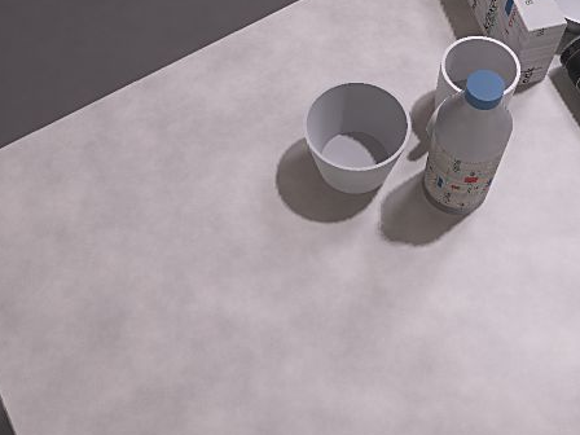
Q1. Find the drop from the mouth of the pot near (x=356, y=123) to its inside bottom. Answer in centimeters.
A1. ~7 cm

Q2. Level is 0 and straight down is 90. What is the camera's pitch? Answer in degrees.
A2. ~64 degrees

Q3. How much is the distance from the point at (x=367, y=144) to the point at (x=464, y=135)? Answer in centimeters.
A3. ~16 cm

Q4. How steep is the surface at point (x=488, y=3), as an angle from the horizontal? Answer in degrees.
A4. ~90 degrees

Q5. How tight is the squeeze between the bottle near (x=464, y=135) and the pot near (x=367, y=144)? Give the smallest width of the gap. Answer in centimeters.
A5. ~2 cm

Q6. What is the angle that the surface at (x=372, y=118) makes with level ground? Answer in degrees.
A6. ~79 degrees

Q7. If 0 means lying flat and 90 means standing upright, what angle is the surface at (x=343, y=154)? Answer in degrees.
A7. ~0 degrees

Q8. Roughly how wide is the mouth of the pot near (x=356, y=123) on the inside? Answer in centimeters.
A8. ~9 cm

